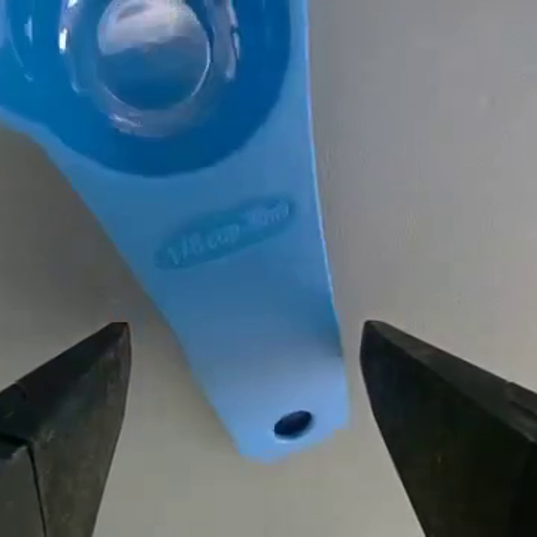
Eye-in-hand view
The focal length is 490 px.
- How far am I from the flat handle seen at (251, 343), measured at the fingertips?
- 0.6 centimetres
